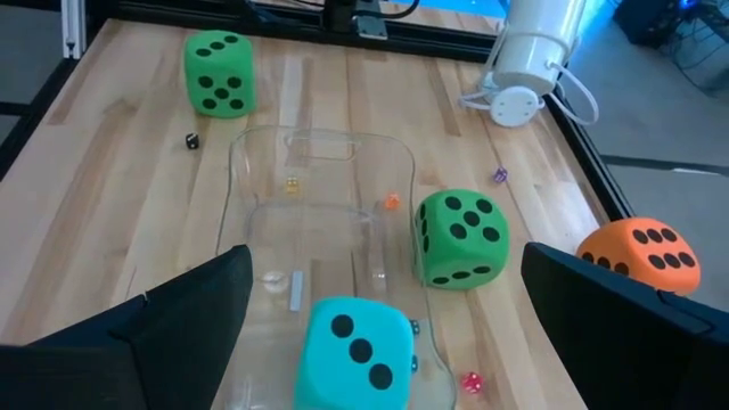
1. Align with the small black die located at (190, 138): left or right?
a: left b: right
a
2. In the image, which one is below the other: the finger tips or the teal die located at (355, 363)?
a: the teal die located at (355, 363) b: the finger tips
a
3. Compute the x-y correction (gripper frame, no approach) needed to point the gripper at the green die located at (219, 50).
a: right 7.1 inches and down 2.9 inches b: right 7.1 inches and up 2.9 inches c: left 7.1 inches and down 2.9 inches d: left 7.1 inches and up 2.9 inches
d
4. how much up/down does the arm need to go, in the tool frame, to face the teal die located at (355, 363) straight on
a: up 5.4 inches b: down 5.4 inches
b
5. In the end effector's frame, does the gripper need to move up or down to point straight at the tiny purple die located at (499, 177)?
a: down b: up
a
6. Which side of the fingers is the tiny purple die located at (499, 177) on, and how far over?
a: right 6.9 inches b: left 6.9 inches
a
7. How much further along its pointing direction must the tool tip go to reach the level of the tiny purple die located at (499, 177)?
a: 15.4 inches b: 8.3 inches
a
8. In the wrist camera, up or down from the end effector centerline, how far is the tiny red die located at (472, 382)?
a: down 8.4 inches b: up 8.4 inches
a
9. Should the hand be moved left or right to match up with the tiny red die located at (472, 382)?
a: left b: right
b
